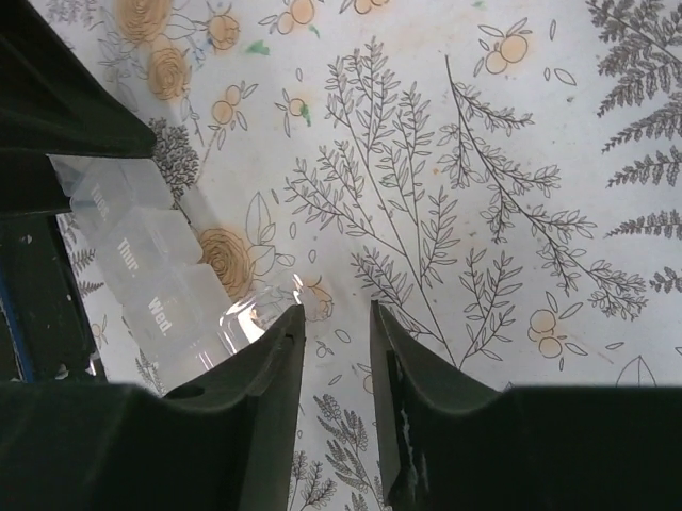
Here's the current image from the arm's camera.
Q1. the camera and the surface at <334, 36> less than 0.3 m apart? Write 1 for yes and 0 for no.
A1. 1

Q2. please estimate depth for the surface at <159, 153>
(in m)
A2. It's 0.225 m away.

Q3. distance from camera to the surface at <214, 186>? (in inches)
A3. Roughly 8.4 in.

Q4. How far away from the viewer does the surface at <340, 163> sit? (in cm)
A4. About 18.7 cm from the camera.

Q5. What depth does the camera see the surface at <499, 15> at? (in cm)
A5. Approximately 15.8 cm.

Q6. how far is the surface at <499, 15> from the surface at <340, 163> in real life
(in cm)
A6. I'd say 8.4 cm.

